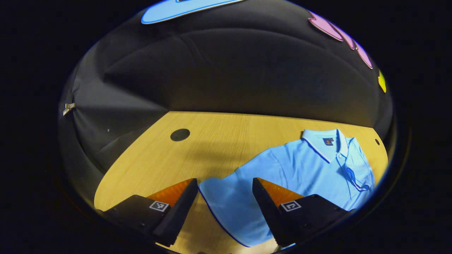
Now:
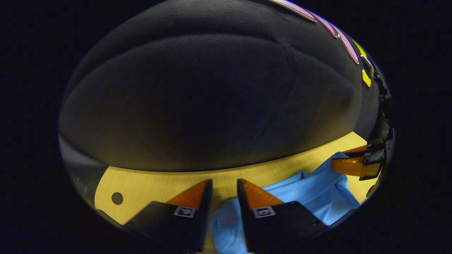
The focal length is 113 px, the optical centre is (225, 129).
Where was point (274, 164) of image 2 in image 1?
[317, 121]
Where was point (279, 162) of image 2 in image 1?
[320, 121]
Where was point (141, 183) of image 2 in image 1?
[216, 117]
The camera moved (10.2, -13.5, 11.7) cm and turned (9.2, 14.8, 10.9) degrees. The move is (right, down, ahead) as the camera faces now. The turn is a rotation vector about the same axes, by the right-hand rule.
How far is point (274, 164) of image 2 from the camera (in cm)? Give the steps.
In image 1: (317, 121)
Lens distortion: too large to triangulate
Depth ≈ 25.8 cm
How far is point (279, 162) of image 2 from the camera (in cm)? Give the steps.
In image 1: (320, 121)
Lens distortion: too large to triangulate
Depth ≈ 26.1 cm
